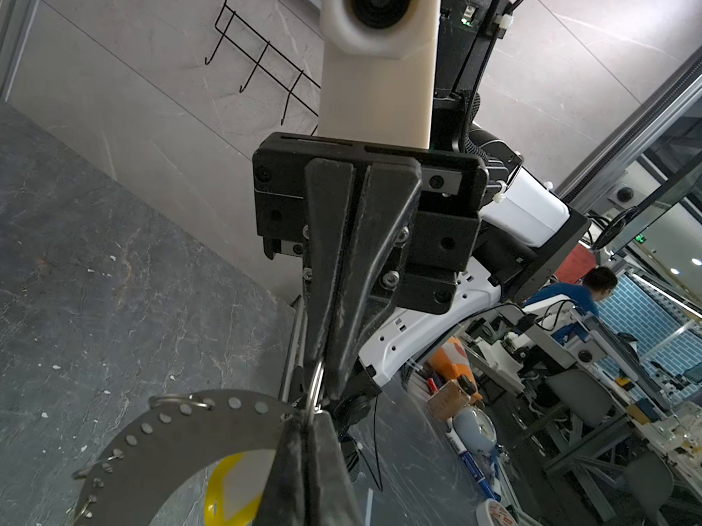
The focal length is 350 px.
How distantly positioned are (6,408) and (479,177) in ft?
1.384

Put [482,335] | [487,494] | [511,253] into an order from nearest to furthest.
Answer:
[511,253], [487,494], [482,335]

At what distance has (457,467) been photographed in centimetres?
73.7

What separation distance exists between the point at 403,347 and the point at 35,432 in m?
0.393

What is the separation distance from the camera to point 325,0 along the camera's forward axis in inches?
3.82

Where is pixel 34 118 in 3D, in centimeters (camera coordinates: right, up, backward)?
(-65.4, 27.8, -62.3)

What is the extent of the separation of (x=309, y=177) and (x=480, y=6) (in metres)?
0.145

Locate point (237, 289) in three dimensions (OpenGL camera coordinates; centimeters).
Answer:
(-22.3, -4.6, -65.5)

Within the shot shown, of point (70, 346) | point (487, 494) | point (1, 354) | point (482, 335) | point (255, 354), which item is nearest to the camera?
point (1, 354)

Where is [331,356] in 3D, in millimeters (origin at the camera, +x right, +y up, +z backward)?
(-6, -24, -99)

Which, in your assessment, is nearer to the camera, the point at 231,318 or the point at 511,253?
the point at 511,253

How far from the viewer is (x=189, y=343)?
48.4 cm

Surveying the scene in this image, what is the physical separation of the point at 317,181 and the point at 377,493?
53.8 centimetres

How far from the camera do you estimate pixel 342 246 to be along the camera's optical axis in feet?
0.394

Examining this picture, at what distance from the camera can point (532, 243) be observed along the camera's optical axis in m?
0.430

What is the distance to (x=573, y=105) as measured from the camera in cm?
67.0

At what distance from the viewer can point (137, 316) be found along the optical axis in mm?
450

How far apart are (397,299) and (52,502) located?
0.336 metres

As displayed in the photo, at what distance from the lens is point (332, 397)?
0.102 meters

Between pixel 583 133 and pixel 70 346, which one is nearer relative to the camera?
pixel 70 346

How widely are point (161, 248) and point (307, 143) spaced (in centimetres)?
53.8

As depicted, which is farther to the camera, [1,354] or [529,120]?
[529,120]

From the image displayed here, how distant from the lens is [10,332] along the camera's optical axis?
0.326 m
